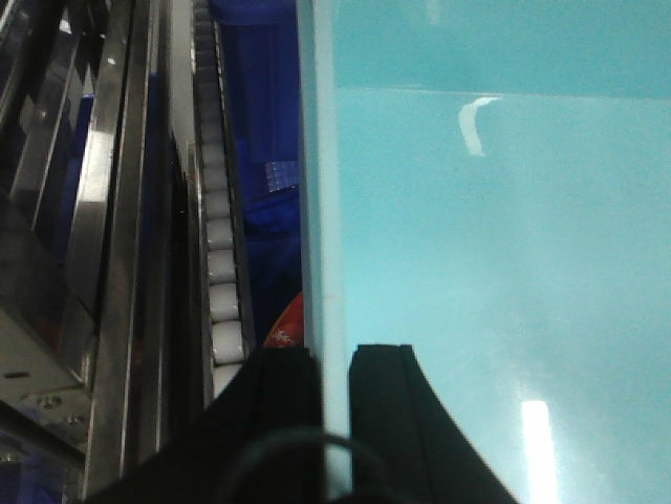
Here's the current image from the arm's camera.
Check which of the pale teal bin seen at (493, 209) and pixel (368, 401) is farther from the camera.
The pale teal bin seen at (493, 209) is more distant.

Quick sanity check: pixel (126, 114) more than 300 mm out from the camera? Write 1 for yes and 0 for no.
1

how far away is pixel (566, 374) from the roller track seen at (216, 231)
Around 329 mm, point to point.

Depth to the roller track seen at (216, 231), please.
The depth is 466 mm.

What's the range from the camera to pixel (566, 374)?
Around 203 mm.

